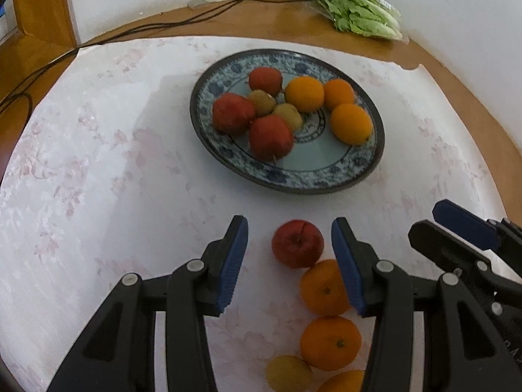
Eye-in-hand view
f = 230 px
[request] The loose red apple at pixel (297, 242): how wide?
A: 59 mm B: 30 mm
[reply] B: 30 mm
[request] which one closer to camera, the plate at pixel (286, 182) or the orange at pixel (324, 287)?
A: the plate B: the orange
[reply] B: the orange
